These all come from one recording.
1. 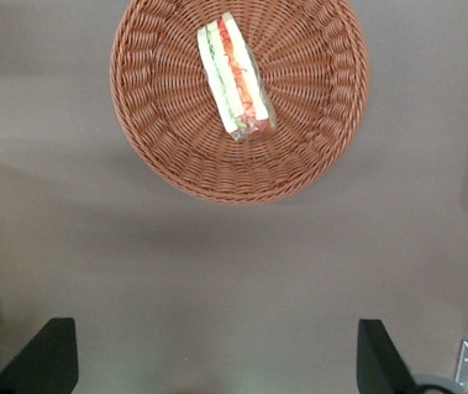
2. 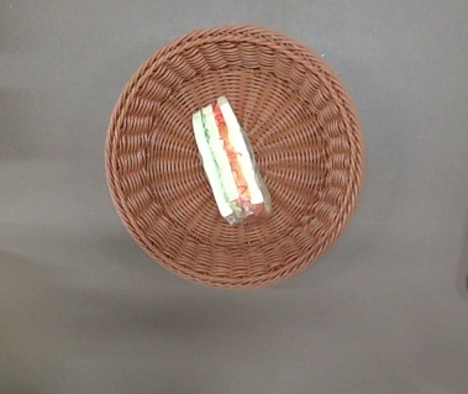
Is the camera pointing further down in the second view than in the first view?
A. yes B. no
B
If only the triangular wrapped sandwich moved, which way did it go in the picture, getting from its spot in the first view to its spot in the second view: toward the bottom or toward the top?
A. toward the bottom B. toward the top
A
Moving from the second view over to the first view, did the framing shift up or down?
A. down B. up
A
